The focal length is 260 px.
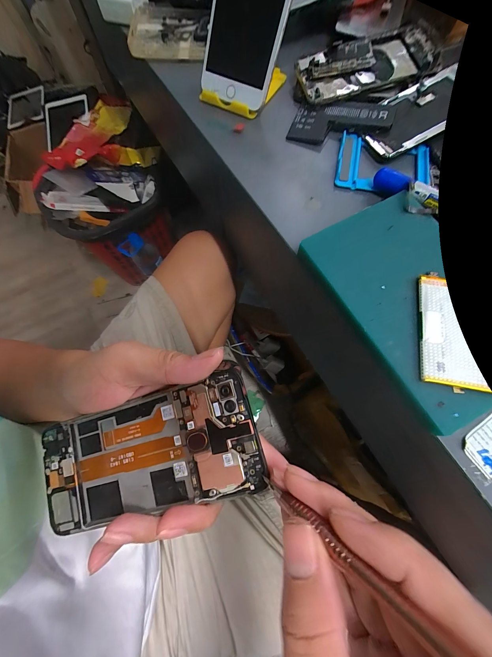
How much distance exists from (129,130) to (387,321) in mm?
841

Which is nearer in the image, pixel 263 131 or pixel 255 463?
pixel 255 463

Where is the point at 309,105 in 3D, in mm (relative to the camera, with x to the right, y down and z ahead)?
(66, -231, 266)

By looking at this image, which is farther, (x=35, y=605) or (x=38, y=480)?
(x=38, y=480)

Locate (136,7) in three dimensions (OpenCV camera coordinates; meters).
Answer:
(-0.143, -0.418, 0.334)

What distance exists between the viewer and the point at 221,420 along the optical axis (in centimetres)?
15.3

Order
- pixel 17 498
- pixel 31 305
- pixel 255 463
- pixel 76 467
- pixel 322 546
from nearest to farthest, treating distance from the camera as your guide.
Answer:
1. pixel 322 546
2. pixel 255 463
3. pixel 76 467
4. pixel 17 498
5. pixel 31 305

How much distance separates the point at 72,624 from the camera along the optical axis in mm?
203

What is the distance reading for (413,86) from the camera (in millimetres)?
261

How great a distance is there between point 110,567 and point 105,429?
17.1 cm

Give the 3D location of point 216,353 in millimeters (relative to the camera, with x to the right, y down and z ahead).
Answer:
(-17, 15, 150)

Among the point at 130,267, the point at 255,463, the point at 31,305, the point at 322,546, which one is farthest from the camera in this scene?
the point at 31,305

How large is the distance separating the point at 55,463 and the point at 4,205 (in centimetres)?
153.5

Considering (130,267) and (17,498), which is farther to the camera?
(130,267)

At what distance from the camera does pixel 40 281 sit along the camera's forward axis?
106.2 cm

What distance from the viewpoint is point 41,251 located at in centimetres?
111.8

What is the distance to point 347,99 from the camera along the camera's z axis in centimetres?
26.0

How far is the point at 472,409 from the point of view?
16.0 cm

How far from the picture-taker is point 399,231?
8.06 inches

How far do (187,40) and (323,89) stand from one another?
0.180m

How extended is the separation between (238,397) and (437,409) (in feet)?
0.413

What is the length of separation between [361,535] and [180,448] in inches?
4.18

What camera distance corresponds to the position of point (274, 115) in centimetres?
27.3
